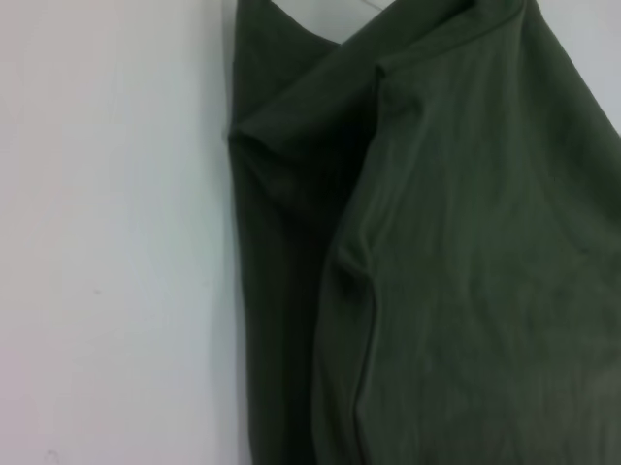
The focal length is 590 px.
Of the pair the point at x=482, y=258 and the point at x=422, y=76, the one farther out is the point at x=482, y=258.
Of the pair the point at x=150, y=376 and the point at x=471, y=207, the one farther out is the point at x=471, y=207.
Of the pair the point at x=575, y=370 and the point at x=330, y=126, the one farther out is the point at x=575, y=370.
The range from the camera to the point at x=310, y=271 is twenty-one centimetres.
The point at x=310, y=271 and the point at x=422, y=76 are eight centimetres apart.
